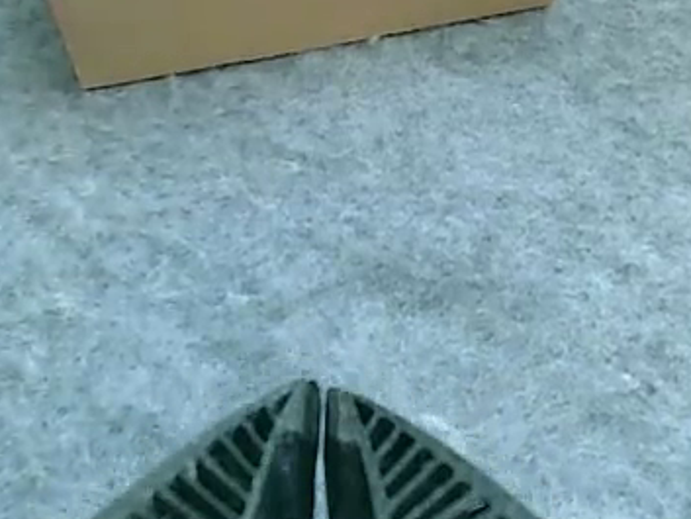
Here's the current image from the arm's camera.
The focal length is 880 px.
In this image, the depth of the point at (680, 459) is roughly 18.5 centimetres.
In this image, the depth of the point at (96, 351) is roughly 20.5 centimetres.
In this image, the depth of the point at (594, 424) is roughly 19.0 centimetres.
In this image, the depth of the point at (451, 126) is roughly 24.6 centimetres.
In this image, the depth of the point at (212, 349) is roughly 20.4 centimetres.
